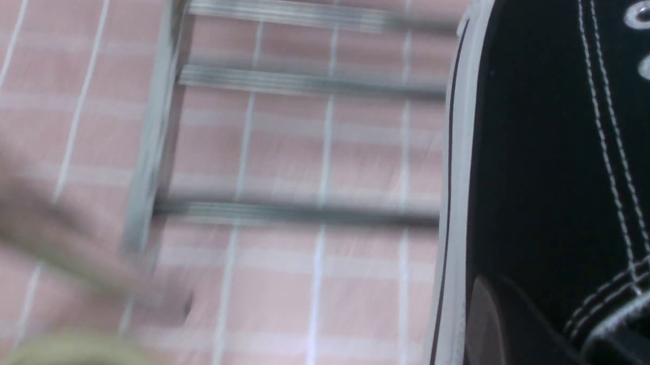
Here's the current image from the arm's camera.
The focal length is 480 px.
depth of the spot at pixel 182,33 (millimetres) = 317
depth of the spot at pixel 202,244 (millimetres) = 270
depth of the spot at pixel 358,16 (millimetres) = 337
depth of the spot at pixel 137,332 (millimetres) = 250
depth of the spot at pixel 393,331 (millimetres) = 264
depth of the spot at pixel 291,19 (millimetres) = 329
